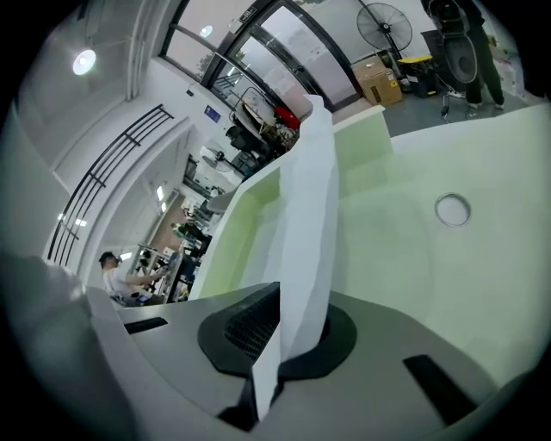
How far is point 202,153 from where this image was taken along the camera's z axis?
3.229m

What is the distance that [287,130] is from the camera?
2.399 m

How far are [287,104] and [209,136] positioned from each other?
231.5cm

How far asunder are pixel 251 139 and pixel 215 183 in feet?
9.592

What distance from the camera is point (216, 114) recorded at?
97.28 inches

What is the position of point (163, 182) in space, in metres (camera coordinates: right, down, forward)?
(-4.001, -1.236, 3.387)

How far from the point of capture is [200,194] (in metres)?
5.459

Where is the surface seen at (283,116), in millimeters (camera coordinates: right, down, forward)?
(26, -2002, 2167)

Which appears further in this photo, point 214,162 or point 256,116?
point 214,162

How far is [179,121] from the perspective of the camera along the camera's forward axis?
2418 mm

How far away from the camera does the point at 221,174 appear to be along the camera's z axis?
3.685 metres

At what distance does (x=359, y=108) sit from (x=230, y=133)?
219.6 cm

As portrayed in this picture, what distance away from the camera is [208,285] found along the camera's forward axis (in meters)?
0.139

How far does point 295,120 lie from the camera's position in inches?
89.58

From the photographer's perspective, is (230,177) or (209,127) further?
(230,177)

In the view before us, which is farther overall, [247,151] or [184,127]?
[184,127]

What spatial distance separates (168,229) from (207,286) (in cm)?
684.6
